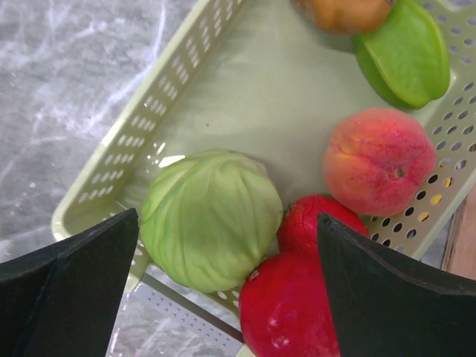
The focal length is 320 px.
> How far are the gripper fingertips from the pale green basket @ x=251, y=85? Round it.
about 16 centimeters
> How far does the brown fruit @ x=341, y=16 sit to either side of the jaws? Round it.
right 7 centimeters
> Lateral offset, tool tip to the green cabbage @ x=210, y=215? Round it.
left 1 centimeter
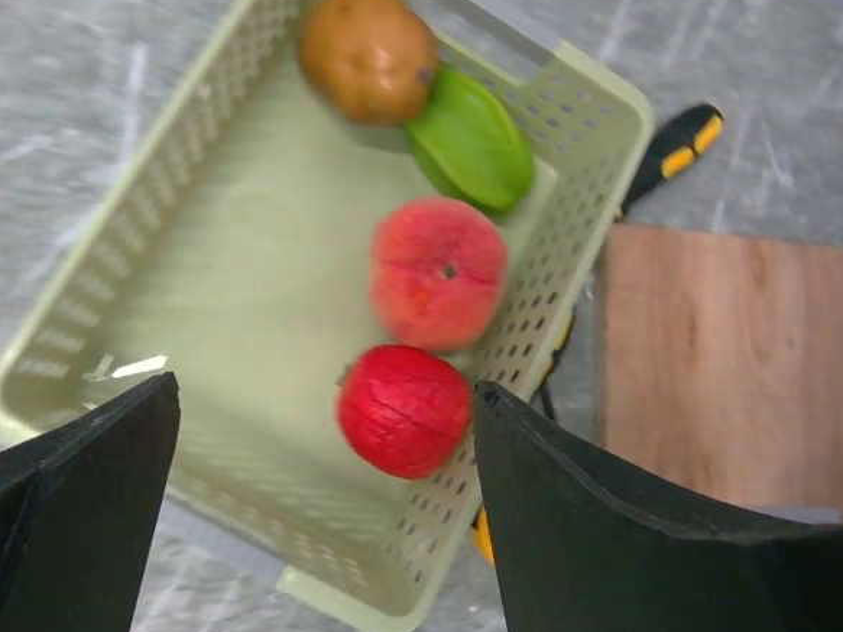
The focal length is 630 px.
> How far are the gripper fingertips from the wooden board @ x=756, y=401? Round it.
about 36 centimeters
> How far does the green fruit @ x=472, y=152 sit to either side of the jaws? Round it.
right 7 centimeters
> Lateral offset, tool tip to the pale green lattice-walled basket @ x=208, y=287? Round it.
left 7 centimeters
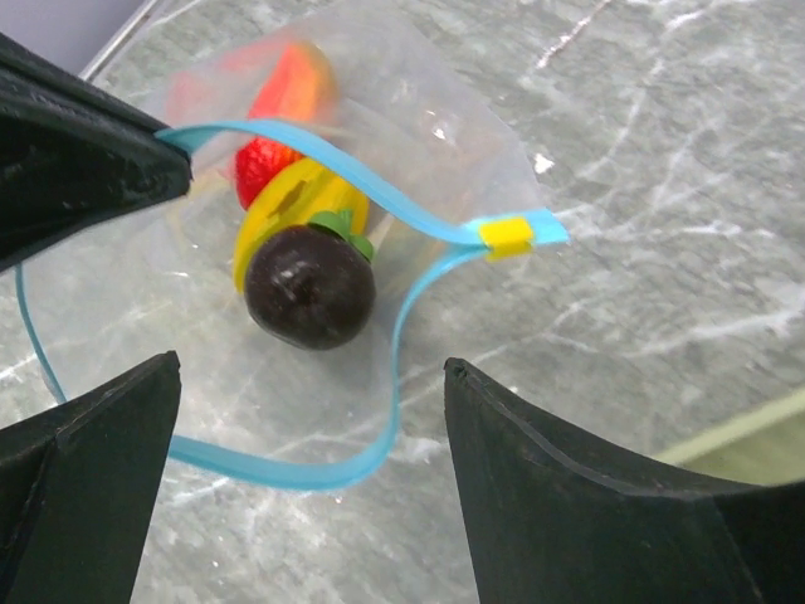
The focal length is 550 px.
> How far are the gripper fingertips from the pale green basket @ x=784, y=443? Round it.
about 26 centimeters
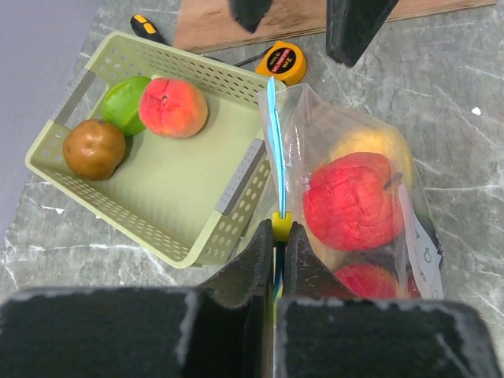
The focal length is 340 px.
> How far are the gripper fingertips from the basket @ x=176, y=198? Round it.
about 32 centimeters
